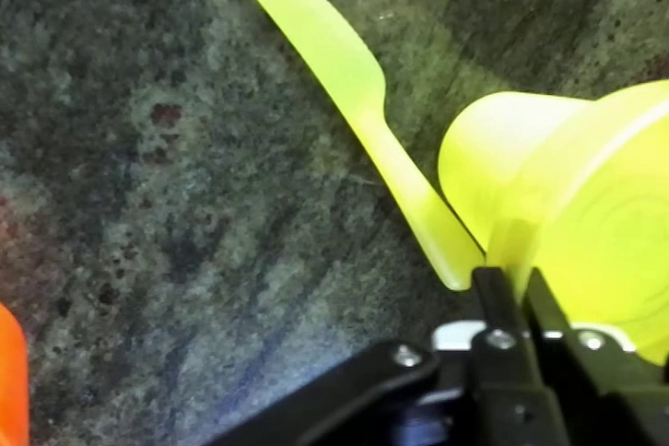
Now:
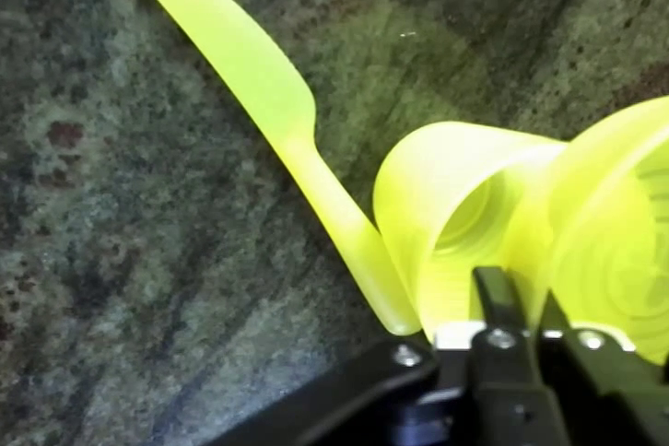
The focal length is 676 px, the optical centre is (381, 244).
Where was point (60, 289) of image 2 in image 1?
[159, 257]
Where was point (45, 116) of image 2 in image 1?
[149, 99]
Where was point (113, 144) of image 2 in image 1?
[207, 123]
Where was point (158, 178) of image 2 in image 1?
[245, 153]
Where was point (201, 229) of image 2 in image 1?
[283, 199]
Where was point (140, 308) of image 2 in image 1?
[229, 272]
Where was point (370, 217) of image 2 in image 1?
[433, 183]
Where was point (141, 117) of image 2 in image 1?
[232, 97]
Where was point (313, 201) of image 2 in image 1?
[382, 169]
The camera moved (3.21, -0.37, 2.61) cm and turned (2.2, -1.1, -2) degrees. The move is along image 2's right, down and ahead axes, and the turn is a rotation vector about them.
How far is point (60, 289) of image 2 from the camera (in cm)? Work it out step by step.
In image 1: (159, 257)
Lens distortion: small
Without the rotation = (159, 257) rotated by (-2.2, 1.1, 2) degrees = (172, 275)
Parallax in x = 172 − 60 = 112 px
Pixels from centre = 172 − 381 = -209 px
Depth = (focal length × move right − pixels from centre × move ahead) ÷ parallax = (676 × 3.21 − (-209) × 2.61) ÷ 112 = (2169.96 − (-545.49)) ÷ 112 = 2715.45 ÷ 112 = 24.2 cm
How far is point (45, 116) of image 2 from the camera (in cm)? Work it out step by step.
In image 1: (149, 99)
Lens distortion: small
Without the rotation = (149, 99) rotated by (-2.2, 1.1, 2) degrees = (170, 119)
Parallax in x = 170 − 45 = 125 px
Pixels from centre = 170 − 381 = -211 px
Depth = (focal length × move right − pixels from centre × move ahead) ÷ parallax = (676 × 3.21 − (-211) × 2.61) ÷ 125 = (2169.96 − (-550.71)) ÷ 125 = 2720.67 ÷ 125 = 21.8 cm
